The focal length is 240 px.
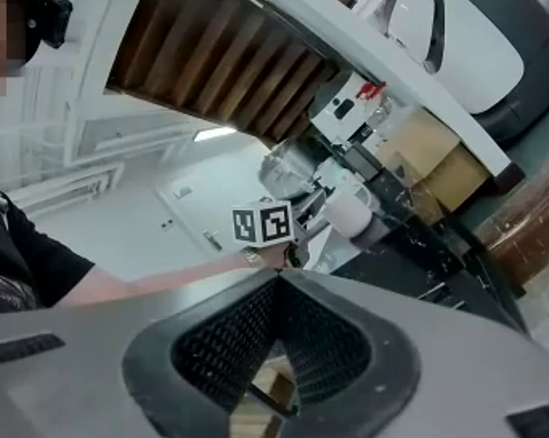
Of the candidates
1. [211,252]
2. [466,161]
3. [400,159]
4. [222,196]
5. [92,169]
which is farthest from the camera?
[222,196]

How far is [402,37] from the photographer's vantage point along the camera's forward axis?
37.62 inches

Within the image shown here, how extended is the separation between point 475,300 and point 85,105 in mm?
2465

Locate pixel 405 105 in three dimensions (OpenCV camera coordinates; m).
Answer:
(0.647, -0.523, 0.995)

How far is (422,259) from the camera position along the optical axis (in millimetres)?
409

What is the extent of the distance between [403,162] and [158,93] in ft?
7.217

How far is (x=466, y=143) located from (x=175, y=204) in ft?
11.003

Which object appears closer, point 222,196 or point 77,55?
point 77,55

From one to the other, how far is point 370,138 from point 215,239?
250.6 cm

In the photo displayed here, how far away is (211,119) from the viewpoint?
2.348 m

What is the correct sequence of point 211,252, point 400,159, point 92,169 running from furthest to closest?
1. point 211,252
2. point 92,169
3. point 400,159

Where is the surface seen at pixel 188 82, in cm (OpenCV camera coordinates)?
(-82.5, -123.0, 193.5)

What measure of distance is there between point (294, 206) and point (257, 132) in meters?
2.588

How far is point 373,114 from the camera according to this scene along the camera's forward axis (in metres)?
1.075

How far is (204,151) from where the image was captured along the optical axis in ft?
13.735

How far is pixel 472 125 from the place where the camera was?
793mm

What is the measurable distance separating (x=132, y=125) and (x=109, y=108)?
70.8 centimetres

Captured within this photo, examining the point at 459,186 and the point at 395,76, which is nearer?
the point at 395,76

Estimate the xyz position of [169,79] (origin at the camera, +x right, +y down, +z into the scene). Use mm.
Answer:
(-1004, -1242, 1883)

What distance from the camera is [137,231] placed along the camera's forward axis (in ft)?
9.204

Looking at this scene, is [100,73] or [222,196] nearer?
[100,73]

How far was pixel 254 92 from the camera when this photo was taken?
7.870ft

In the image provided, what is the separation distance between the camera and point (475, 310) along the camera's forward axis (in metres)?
0.426
